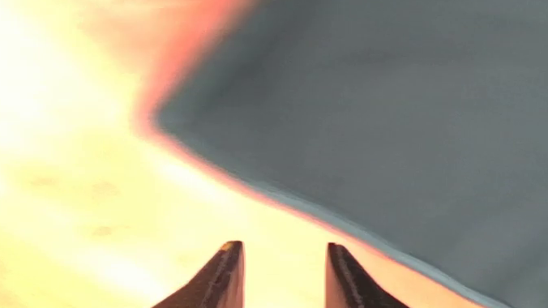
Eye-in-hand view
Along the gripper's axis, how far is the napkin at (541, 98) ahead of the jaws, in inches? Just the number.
3.1
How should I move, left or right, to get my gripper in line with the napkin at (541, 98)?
right
